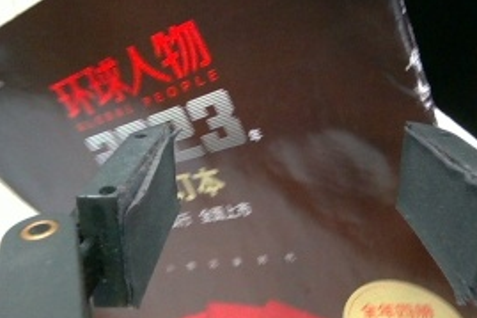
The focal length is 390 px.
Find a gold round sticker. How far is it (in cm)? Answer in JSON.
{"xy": [405, 310], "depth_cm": 14.3}
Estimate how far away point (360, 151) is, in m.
0.135
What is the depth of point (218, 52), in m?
0.139
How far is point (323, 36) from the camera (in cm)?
12.8
